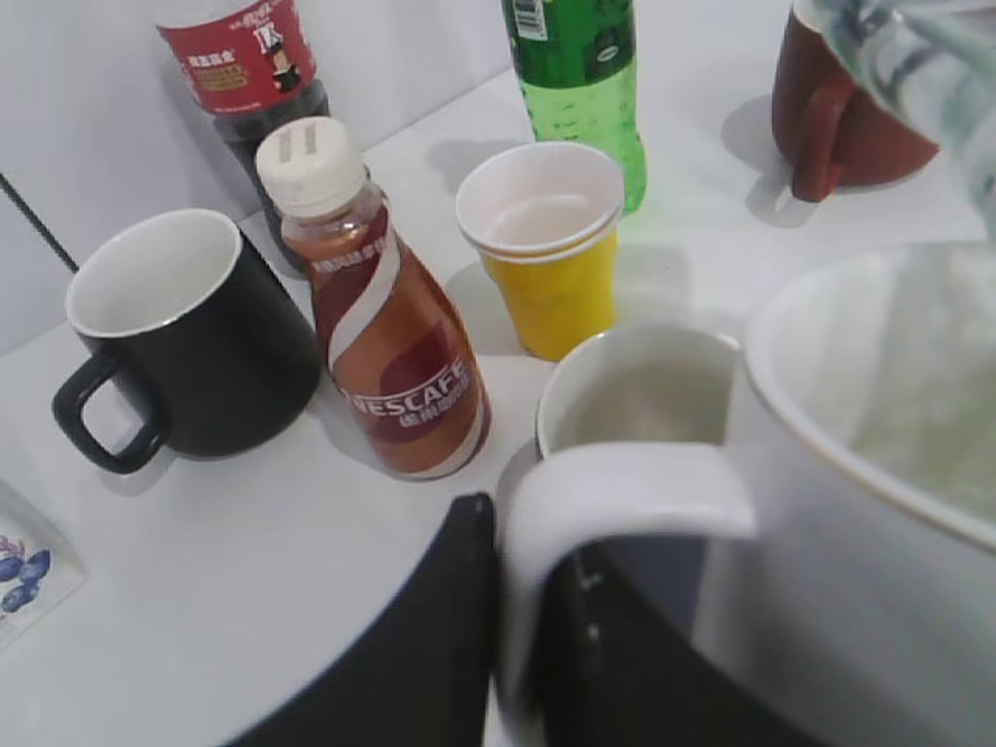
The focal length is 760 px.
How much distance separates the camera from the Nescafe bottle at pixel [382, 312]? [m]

0.272m

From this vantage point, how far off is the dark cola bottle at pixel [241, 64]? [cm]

34.3cm

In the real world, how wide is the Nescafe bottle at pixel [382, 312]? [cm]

4.5cm

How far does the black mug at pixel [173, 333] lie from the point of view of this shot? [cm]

31.6cm

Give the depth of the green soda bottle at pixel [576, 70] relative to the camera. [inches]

13.8in

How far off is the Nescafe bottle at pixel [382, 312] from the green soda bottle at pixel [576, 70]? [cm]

15.8cm

